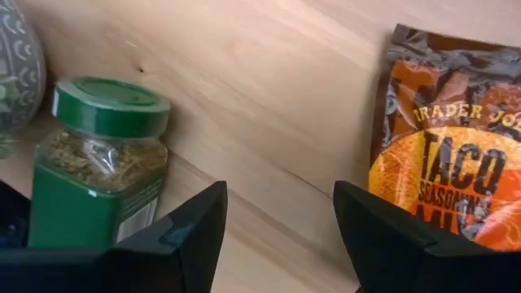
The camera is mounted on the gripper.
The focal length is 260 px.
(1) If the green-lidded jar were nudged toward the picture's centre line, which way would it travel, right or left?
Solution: right
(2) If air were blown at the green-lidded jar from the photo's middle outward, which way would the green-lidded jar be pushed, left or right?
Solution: left
